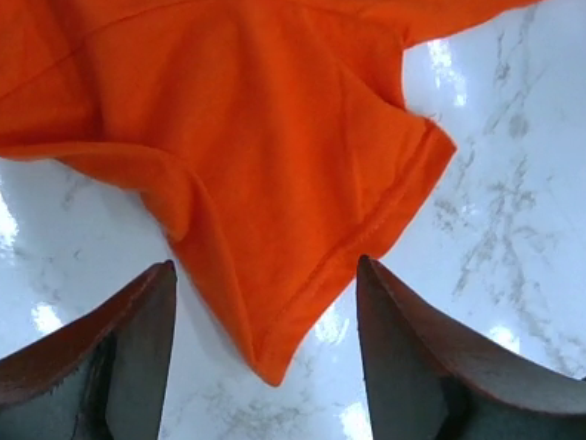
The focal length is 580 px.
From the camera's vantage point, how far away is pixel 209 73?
23.5 centimetres

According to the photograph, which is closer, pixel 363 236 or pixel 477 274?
pixel 363 236

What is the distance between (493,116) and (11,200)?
0.765 ft

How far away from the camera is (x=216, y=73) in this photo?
0.778ft

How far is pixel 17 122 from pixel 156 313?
12.5cm

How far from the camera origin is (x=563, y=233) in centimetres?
33.6

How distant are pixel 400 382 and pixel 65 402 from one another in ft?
0.19

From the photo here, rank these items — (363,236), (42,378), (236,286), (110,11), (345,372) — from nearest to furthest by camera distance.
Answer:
1. (42,378)
2. (110,11)
3. (236,286)
4. (363,236)
5. (345,372)

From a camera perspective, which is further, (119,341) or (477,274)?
(477,274)

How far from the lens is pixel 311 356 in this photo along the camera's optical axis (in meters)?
0.29

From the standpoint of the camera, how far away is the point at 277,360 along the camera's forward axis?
0.27 metres

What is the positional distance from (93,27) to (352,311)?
17.8 cm

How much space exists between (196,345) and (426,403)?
0.19 metres

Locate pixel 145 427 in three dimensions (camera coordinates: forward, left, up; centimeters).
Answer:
(11.4, 2.9, -4.1)

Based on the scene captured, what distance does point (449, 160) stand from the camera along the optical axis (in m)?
0.27

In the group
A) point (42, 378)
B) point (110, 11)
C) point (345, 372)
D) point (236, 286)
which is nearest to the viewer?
point (42, 378)

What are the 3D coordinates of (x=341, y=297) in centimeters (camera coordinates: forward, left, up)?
(28.9, -2.3, -3.8)

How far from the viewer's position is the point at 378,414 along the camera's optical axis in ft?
0.40

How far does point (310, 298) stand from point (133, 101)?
12.2 centimetres

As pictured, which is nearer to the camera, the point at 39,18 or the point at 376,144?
the point at 39,18

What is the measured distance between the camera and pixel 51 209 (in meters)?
0.23

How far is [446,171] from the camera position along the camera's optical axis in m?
0.30

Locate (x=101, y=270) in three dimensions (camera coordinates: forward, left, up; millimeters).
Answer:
(243, 81, -21)
